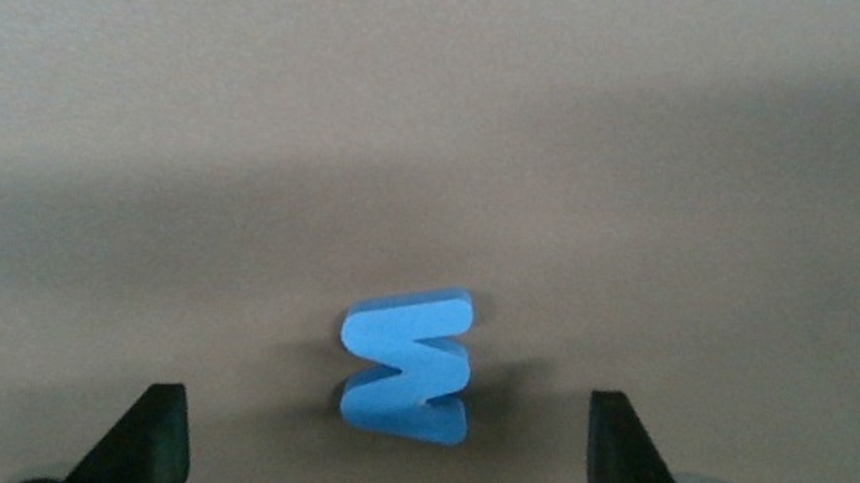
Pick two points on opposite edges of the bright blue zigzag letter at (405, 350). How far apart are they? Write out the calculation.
Physical size ≈ 3.5 cm
Opposite edges: (401, 434), (409, 295)
Size in the image = √((409 − 401)² + (434 − 295)²) = 139 px
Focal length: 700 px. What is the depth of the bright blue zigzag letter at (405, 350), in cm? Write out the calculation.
Distance = focal length × physical size / size in the image = 700 × 3.5 / 139 = 17.6 cm
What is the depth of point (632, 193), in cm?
17.1
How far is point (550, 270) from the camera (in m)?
0.174
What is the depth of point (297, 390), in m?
0.177
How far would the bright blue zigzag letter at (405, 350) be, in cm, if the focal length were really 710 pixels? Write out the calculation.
Distance = focal length × physical size / size in the image = 710 × 3.5 / 139 = 17.9 cm
